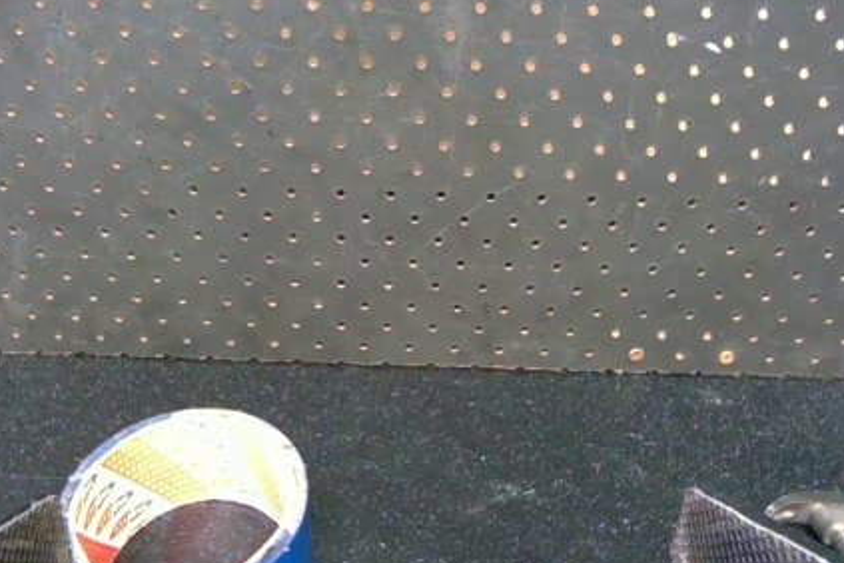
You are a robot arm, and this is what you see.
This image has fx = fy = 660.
the pegboard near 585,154 separation from fingertips (centimetres):
26.4
the hammer near 843,518 sideways correction (centimetres; positive means right):
+19.4
the tape roll near 186,494 lateral displacement from the jaws (centimetres; count right as positive):
-8.5
